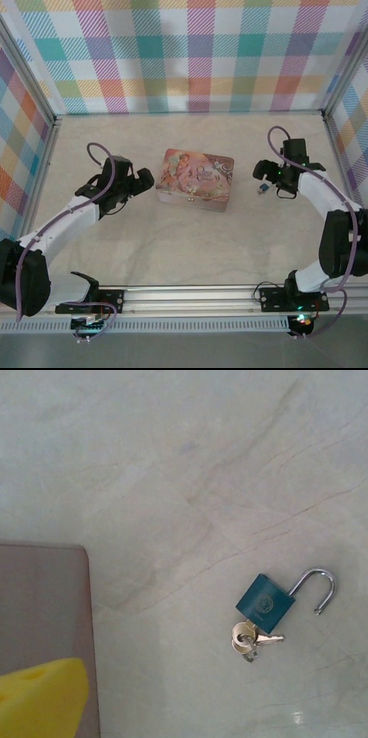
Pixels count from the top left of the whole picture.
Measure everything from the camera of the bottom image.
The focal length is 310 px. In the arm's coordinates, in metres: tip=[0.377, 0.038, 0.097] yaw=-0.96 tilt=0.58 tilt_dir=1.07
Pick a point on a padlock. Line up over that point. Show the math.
Padlock: pixel (266, 601)
Where the gripper would land: (274, 628)
Gap right in the image ≈ -0.004 m
Gap up in the image ≈ 0.015 m
Image right, in the arm's axes = (cos(yaw), sin(yaw)) = (cos(-0.96), sin(-0.96)) = (0.574, -0.819)
Image up, in the arm's axes = (-sin(yaw), cos(yaw)) = (0.819, 0.574)
Move = gap right × image right + gap up × image up = -0.004 × (0.574, -0.819) + 0.015 × (0.819, 0.574) = (0.010, 0.012) m
Target = tip + move = (0.377, 0.038) + (0.010, 0.012) = (0.387, 0.050) m
Distance to move = √(0.010² + 0.012²) = 0.016 m
Lined up to begin with (within 0.02 m)? 0.016 < 0.02, so yes
